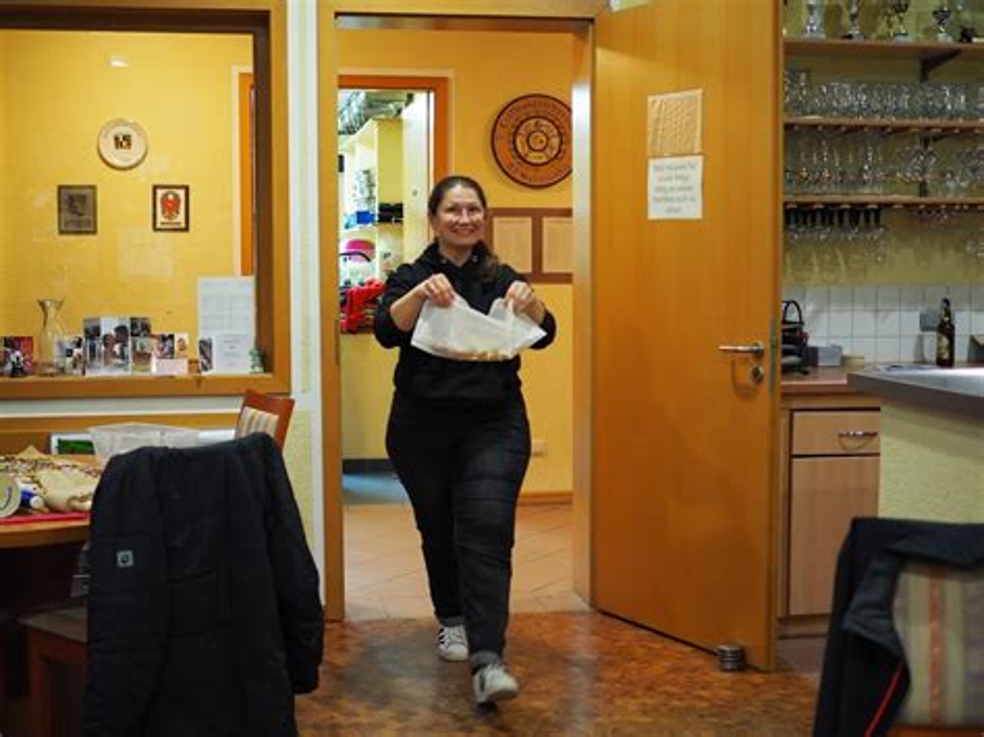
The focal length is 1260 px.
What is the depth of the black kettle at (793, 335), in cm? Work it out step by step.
Endpoints: (793, 298), (796, 372)
Real size ≈ 24.9 cm
Apparent size = √((796 - 793)² + (372 - 298)²) = 74 px
Distance from the camera = focal length · real size / apparent size = 1260 · 24.9 / 74 = 424.0 cm
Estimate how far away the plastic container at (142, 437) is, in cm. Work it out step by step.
Endpoints: (93, 451), (198, 430)
Real size ≈ 24.2 cm
Apparent size = √((198 - 93)² + (451 - 430)²) = 107 px
Distance from the camera = focal length · real size / apparent size = 1260 · 24.2 / 107 = 285.0 cm
